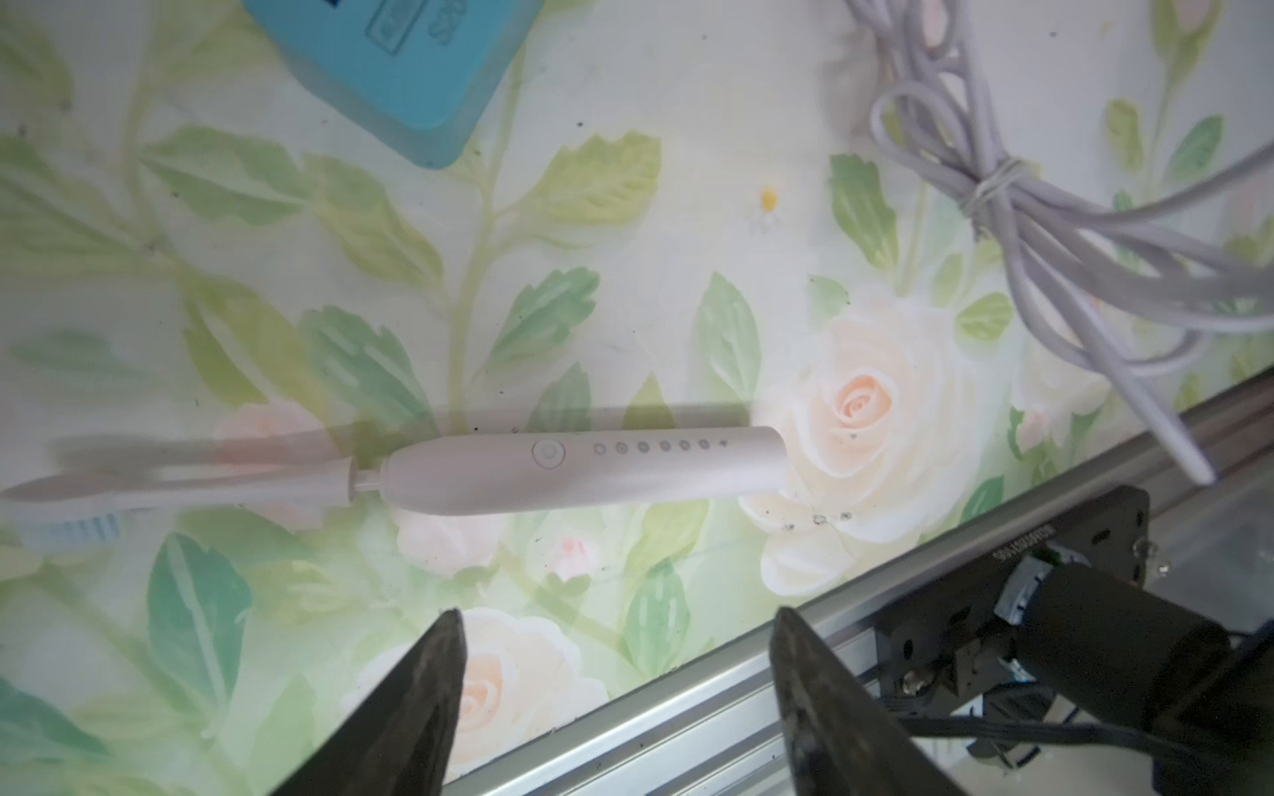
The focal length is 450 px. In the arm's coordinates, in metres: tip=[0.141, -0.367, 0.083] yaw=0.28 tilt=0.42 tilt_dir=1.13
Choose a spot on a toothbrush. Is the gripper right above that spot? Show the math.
Toothbrush: at (580, 469)
Spot straight below the gripper: (566, 497)
Gap right in the image ≈ 0.001 m
Gap up in the image ≈ 0.017 m
Image right, in the arm's axes = (cos(yaw), sin(yaw)) = (cos(0.28), sin(0.28)) = (0.961, 0.276)
Image up, in the arm's axes = (-sin(yaw), cos(yaw)) = (-0.276, 0.961)
Move = gap right · image right + gap up · image up = 0.001 · (0.961, 0.276) + 0.017 · (-0.276, 0.961) = (-0.004, 0.017) m
Target = tip + move = (0.141, -0.367) + (-0.004, 0.017) = (0.137, -0.350) m
Length of the move = √((-0.004)² + 0.017²) = 0.017 m
Lined up (within 0.02 m)? 0.017 < 0.02, so yes
